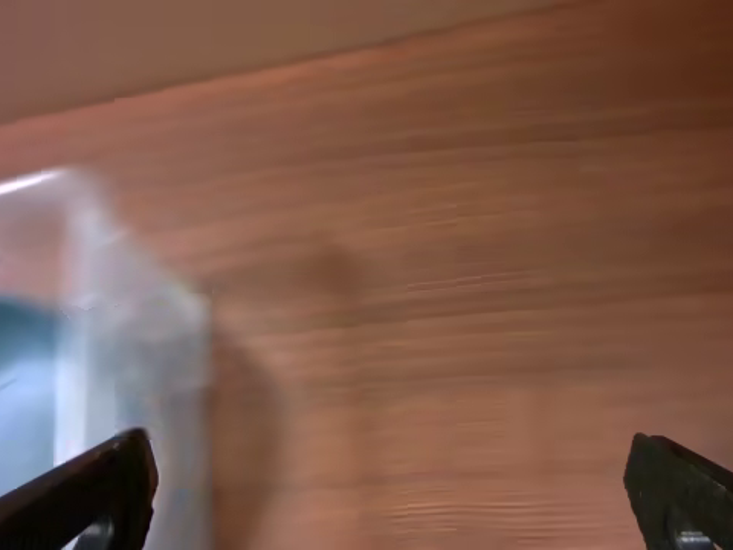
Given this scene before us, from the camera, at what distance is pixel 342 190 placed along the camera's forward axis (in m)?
0.375

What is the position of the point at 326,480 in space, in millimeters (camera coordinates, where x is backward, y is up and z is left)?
(-311, -128, 24)

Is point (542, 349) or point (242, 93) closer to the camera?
point (542, 349)

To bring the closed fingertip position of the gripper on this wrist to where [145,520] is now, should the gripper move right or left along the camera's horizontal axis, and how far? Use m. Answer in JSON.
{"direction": "left", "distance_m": 0.048}

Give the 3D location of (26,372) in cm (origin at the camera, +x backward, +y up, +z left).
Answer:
(-34.0, -6.4, 22.2)

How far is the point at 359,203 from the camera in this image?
369 millimetres

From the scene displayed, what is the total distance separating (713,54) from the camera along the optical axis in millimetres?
354

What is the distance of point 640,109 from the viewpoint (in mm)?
351

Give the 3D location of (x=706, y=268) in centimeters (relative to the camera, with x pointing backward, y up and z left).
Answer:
(-30.6, 0.4, -22.2)

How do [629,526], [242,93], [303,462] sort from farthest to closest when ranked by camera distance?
[242,93]
[303,462]
[629,526]

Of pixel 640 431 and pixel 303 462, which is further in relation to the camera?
pixel 303 462

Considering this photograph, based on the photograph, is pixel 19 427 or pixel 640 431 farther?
pixel 19 427

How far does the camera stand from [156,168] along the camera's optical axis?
0.415 meters

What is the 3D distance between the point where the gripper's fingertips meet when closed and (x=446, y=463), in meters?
0.224

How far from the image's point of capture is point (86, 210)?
0.803 feet

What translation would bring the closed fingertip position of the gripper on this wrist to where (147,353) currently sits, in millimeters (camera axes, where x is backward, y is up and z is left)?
(-176, -7, 122)

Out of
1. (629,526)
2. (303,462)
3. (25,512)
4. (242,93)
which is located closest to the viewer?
(25,512)

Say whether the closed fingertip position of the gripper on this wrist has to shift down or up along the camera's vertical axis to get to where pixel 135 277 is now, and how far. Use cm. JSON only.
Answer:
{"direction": "up", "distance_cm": 3.3}

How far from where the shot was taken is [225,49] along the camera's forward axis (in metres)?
0.406

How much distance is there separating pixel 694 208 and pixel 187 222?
36.8cm

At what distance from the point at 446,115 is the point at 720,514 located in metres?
0.351

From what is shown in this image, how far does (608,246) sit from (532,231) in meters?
0.052

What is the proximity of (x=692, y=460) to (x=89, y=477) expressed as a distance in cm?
9.4

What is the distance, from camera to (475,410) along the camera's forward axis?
0.306 metres

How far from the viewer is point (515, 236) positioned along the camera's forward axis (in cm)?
33.8

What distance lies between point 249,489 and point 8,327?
177 millimetres

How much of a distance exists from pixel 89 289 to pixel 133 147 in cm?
23.8
